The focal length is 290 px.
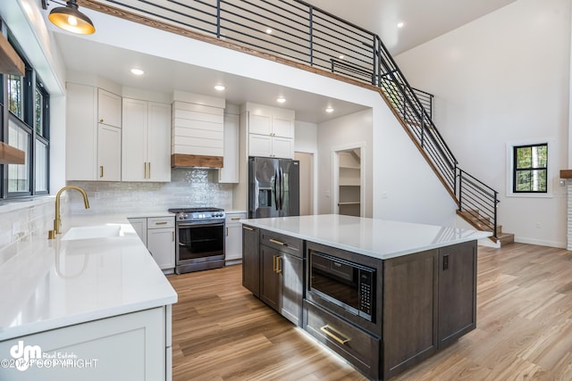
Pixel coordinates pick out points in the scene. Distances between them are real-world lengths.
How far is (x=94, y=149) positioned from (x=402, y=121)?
509 centimetres

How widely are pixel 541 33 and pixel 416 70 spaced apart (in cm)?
266

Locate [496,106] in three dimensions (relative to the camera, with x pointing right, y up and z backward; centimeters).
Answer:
(465, 185, -640)

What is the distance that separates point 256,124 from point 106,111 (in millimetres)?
2161

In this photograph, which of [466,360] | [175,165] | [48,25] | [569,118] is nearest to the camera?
[466,360]

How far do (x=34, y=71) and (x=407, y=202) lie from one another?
5.63 metres

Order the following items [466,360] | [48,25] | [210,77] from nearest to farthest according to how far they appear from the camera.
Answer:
[466,360] < [48,25] < [210,77]

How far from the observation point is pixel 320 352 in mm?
2152

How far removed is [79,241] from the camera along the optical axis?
74.6 inches

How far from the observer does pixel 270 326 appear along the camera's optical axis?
2574 mm

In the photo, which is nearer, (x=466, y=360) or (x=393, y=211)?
(x=466, y=360)

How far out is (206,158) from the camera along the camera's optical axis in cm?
447

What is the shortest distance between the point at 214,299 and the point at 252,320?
2.31ft

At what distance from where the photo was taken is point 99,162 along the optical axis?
376 centimetres

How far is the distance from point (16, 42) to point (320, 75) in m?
3.43

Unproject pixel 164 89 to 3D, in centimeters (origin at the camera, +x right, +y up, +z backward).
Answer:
(-176, 146, -419)

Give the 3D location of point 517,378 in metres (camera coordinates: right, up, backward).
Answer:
(1.49, -1.22, -1.88)

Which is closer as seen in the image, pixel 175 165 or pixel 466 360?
pixel 466 360

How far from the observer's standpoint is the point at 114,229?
2670 mm

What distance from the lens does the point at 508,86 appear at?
245 inches

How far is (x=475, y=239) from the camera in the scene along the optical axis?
7.33 ft

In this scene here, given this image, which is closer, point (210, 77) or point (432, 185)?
point (210, 77)

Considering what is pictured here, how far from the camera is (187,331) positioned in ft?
8.19
